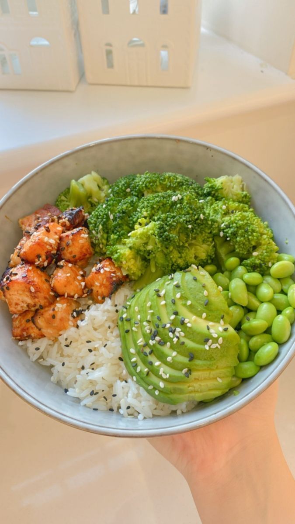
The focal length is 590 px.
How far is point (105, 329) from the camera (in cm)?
39.5
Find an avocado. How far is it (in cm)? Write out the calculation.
Pixel: (180, 338)
Opposite edges: (168, 275), (190, 399)
Apparent span = sqrt((190 - 168)**2 + (399 - 275)**2) = 126 px
True span ~ 7.6 cm
Depth = focal length * true span / apparent span = 590 * 7.6 / 126 = 35.6 cm
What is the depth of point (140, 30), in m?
0.498
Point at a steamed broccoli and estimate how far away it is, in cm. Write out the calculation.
Pixel: (153, 231)
Opposite edges: (90, 230), (212, 235)
Apparent span = sqrt((212 - 90)**2 + (235 - 230)**2) = 122 px
True span ~ 8.1 cm
Depth = focal length * true span / apparent span = 590 * 8.1 / 122 = 39.2 cm
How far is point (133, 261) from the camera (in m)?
0.392
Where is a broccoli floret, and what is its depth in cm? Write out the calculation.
Pixel: (241, 235)
Opposite edges: (208, 199), (269, 266)
Apparent span = sqrt((269 - 208)**2 + (266 - 199)**2) = 91 px
True span ~ 6.0 cm
Depth = focal length * true span / apparent span = 590 * 6.0 / 91 = 38.9 cm
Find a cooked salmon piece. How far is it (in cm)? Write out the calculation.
Pixel: (57, 317)
Opposite edges: (38, 328), (80, 304)
Apparent span = sqrt((80 - 38)**2 + (328 - 304)**2) = 48 px
True span ~ 3.2 cm
Depth = focal length * true span / apparent span = 590 * 3.2 / 48 = 39.3 cm
